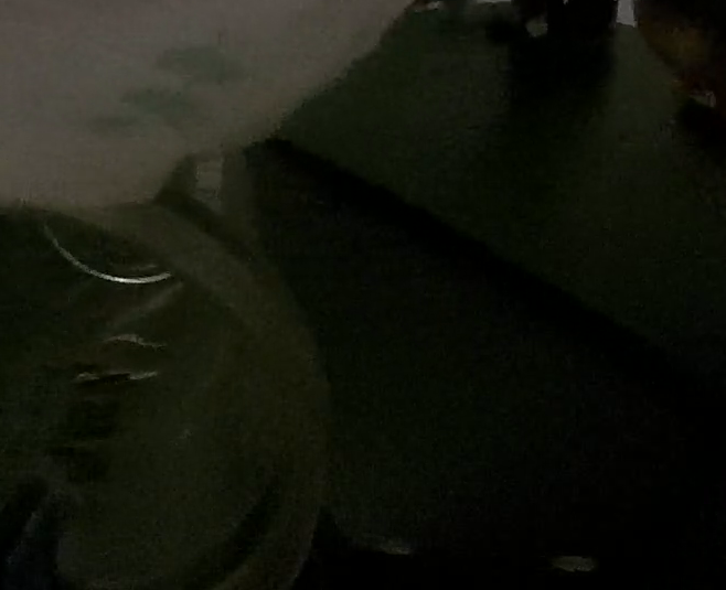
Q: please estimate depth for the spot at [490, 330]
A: About 254 millimetres.
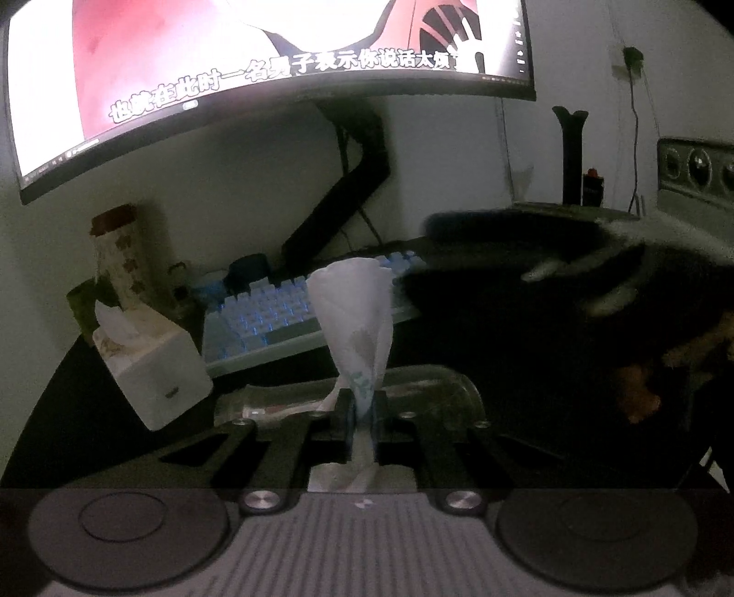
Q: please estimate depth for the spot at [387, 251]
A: About 592 millimetres.
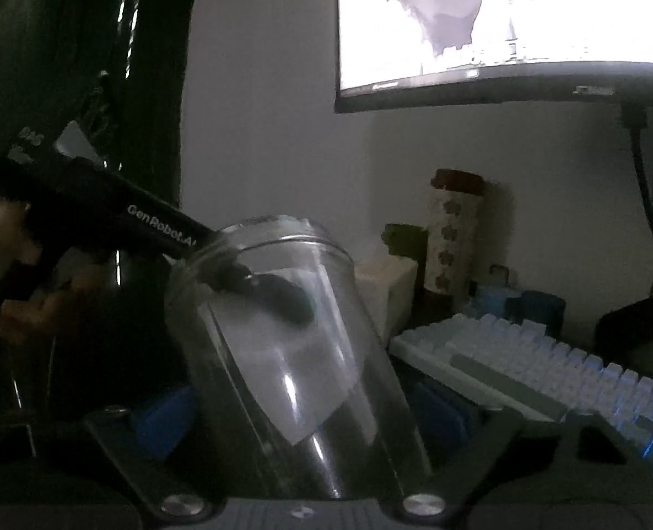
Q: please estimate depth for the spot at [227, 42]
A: About 1188 millimetres.
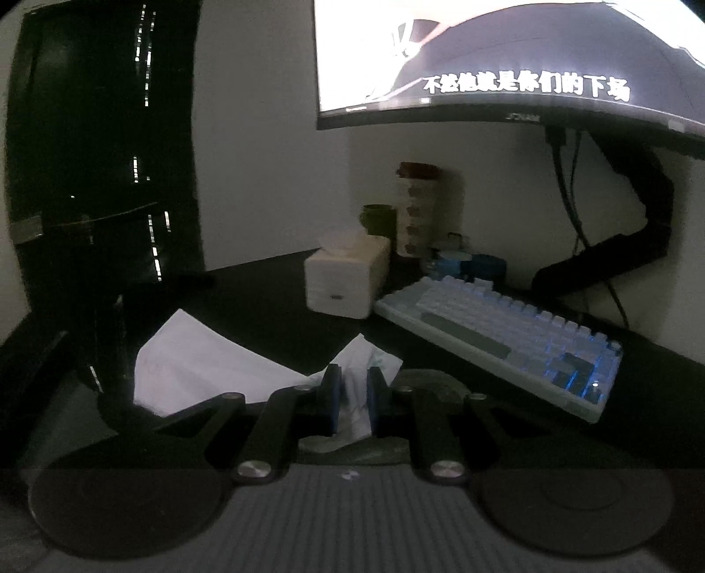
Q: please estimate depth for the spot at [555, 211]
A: About 445 millimetres.
